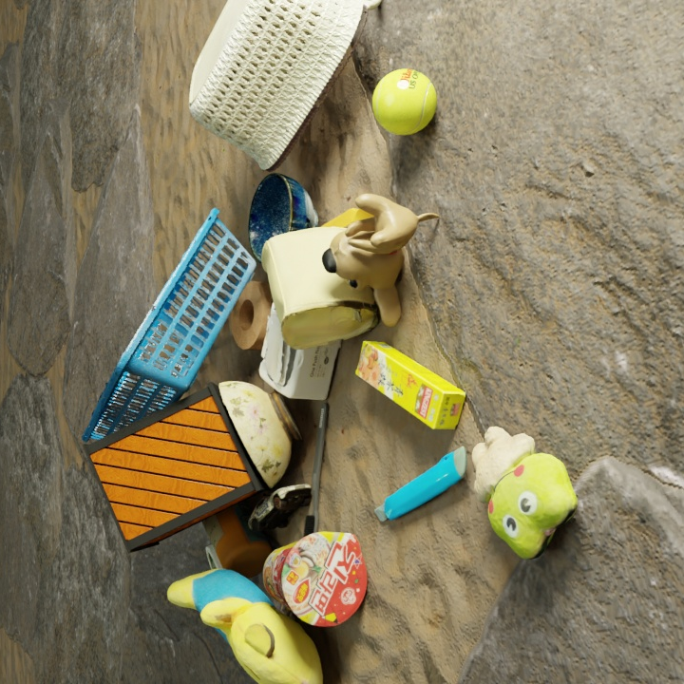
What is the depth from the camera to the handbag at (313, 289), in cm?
97.5
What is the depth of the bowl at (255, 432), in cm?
107.8
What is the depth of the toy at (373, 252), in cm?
90.2
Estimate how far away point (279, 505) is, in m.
1.067
